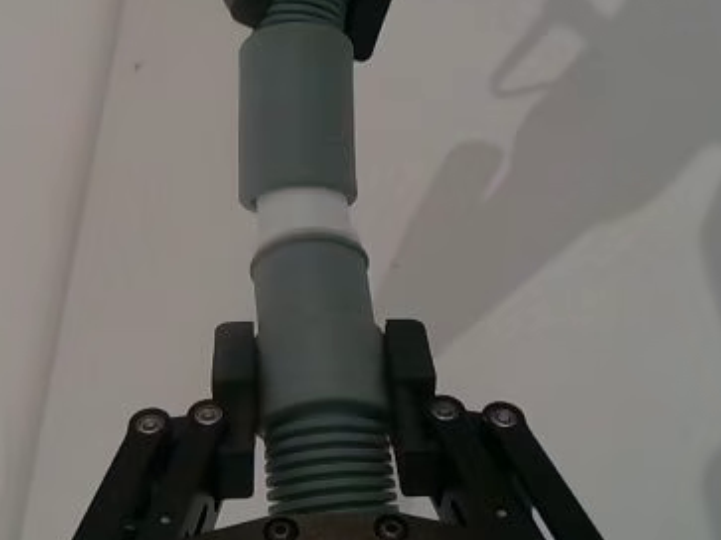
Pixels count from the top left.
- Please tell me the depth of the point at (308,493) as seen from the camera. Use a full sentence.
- From the viewpoint of this photo, the point at (308,493) is 15.6 cm away.
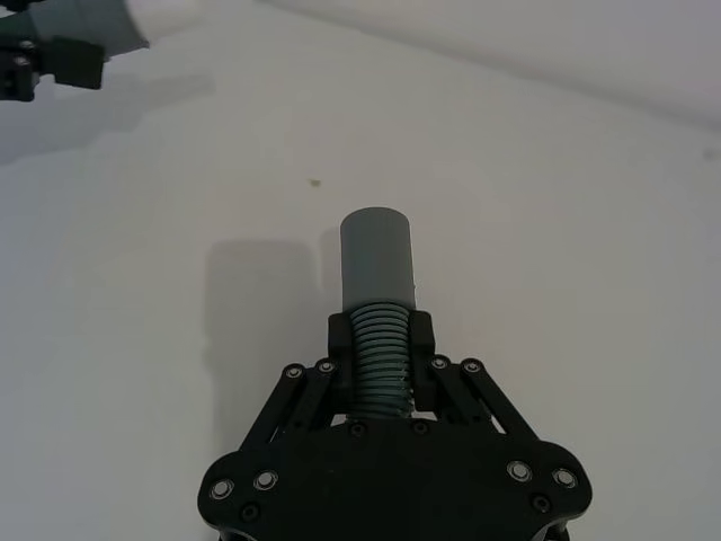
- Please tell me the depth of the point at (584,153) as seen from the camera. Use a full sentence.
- From the viewpoint of this photo, the point at (584,153) is 29.1 cm away.
